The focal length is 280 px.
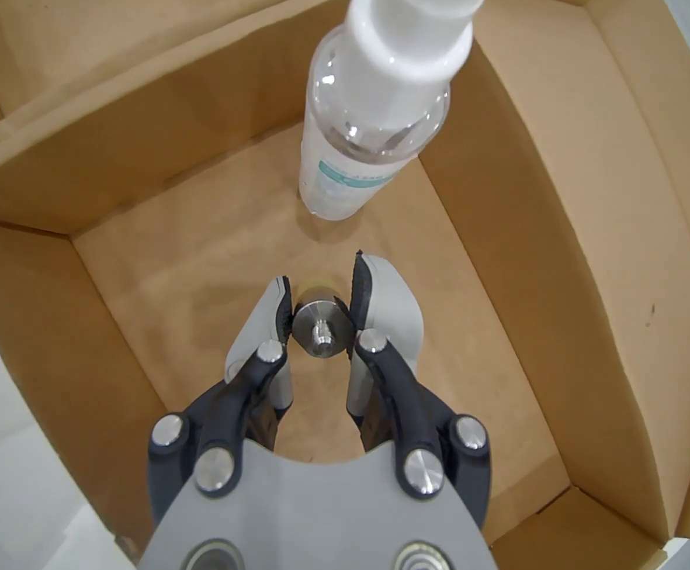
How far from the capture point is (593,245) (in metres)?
0.121

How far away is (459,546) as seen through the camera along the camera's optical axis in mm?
49

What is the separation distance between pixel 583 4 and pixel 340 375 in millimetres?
333

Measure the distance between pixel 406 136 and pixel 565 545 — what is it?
0.849ft

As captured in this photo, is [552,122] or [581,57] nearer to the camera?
[552,122]

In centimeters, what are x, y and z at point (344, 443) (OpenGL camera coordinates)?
(-0.2, -9.7, -17.2)

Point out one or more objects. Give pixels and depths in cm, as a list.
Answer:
- box floor (200, 284): 15.5 cm
- white cap (376, 108): 6.1 cm
- threaded stud (321, 327): 10.1 cm

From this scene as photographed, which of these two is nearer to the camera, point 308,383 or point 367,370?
point 367,370

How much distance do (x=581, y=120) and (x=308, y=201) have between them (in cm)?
14.9

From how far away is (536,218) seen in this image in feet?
0.419

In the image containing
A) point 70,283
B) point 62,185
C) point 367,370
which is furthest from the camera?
point 70,283

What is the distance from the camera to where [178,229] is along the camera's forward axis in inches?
5.97

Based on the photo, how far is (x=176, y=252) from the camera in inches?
5.98

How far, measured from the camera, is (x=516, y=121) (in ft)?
0.369

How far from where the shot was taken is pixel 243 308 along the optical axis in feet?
0.522

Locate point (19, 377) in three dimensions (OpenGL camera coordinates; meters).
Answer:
(-0.118, -0.034, -0.088)

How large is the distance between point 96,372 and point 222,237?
0.293 ft

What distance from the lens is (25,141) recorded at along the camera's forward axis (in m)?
0.082
